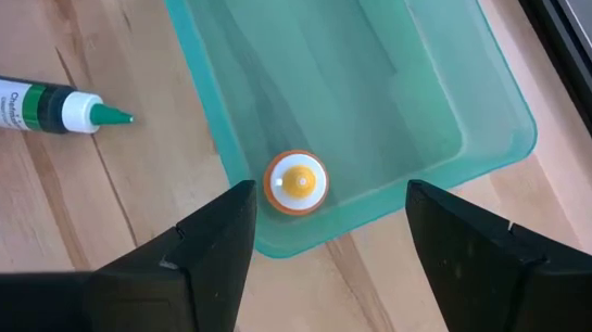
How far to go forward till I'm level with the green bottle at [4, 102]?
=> Close to 121 mm.
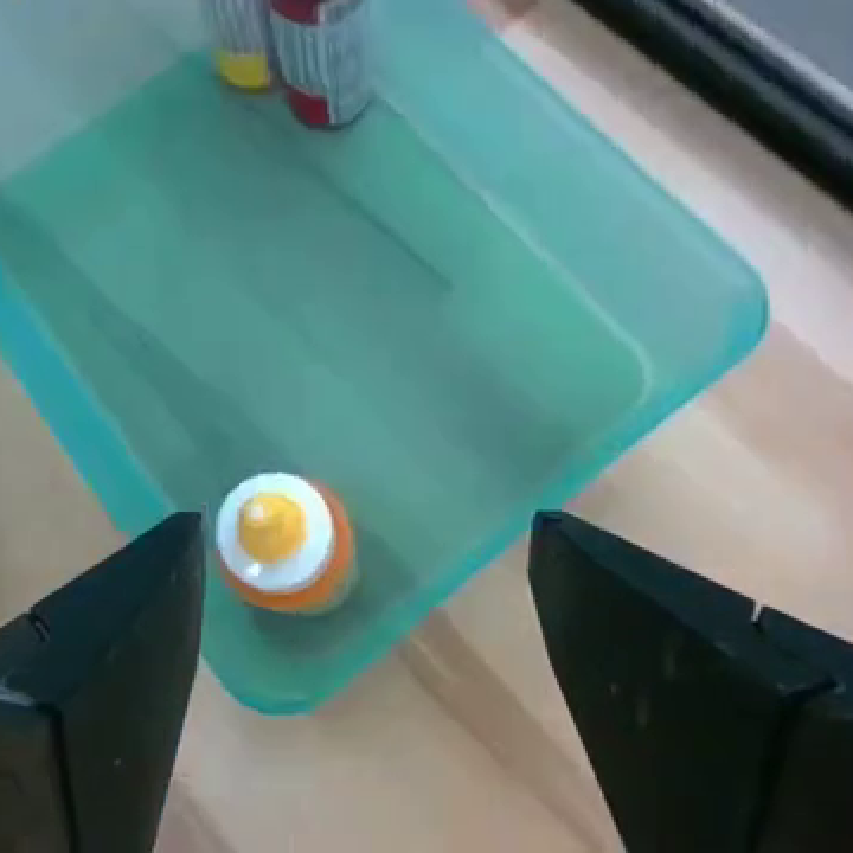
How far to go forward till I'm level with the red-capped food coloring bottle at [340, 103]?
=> Close to 227 mm.
